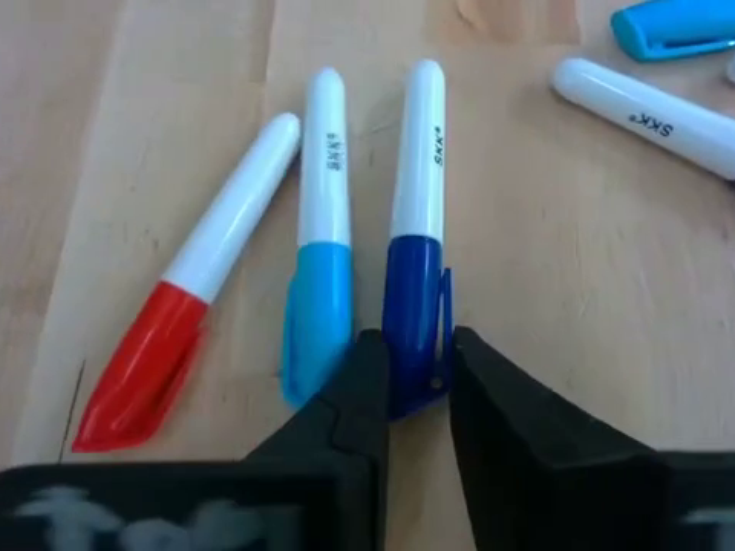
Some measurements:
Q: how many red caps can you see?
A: just one
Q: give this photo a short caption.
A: a black gripper reaching for one of several capped markers on a wooden surface.
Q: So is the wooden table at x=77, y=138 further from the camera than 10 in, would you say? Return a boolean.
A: false
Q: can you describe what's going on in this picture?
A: several markers with white barrels and colorful caps are lying on a light wooden surface. a black gripper reaches in from the bottom, with its fingers on either side of a dark blue cap. a red-capped marker and a light blue one lie to the left, and more markers are partly visible at the top right.
